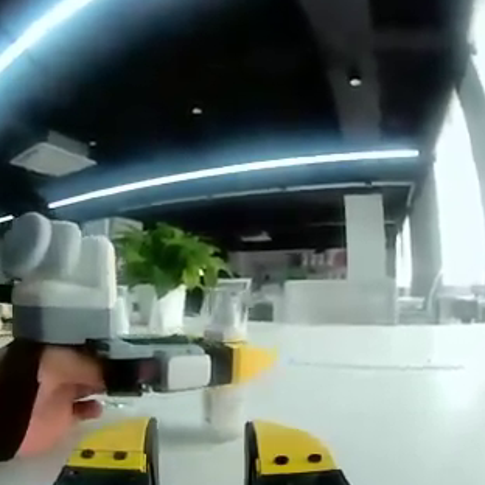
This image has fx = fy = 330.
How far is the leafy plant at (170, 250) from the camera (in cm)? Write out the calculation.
Actual span ≈ 18.0 cm
Edge pixels: (166, 225), (176, 286)
Apparent span = sqrt((176 - 166)^2 + (286 - 225)^2) = 62 px
Distance from the camera = focal length * actual span / apparent span = 330 * 18.0 / 62 = 95.8 cm
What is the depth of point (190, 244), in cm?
94.8
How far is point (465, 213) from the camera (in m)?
2.33
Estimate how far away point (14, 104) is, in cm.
259.9
